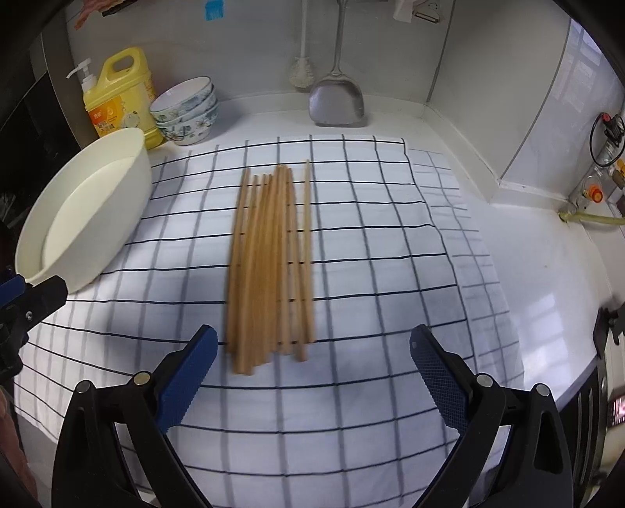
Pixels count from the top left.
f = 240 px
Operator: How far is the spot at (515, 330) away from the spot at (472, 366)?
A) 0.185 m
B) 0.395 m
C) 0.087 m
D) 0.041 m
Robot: C
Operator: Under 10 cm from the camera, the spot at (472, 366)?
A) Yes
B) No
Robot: B
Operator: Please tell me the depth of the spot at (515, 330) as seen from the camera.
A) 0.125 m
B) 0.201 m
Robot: B
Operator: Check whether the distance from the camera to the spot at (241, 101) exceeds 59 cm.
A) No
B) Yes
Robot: A
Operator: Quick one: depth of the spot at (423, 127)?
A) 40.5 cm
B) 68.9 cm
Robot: A
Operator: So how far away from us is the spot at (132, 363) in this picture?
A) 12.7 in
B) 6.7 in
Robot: B
